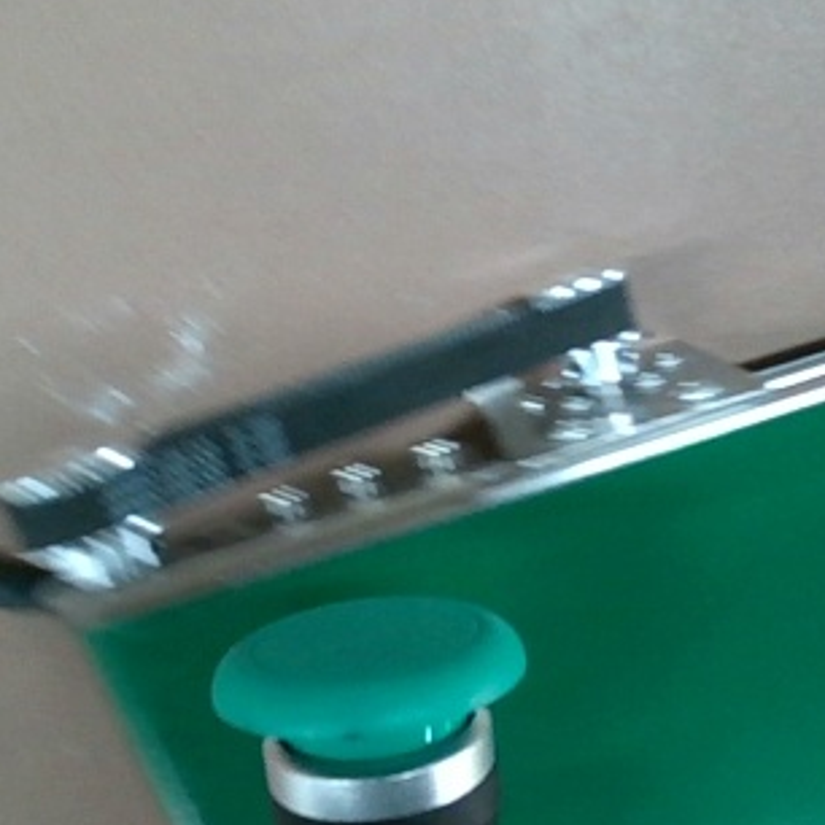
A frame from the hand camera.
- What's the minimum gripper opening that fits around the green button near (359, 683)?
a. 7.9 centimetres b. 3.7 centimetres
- b
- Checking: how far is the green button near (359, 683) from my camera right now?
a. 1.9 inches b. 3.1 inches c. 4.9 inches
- c
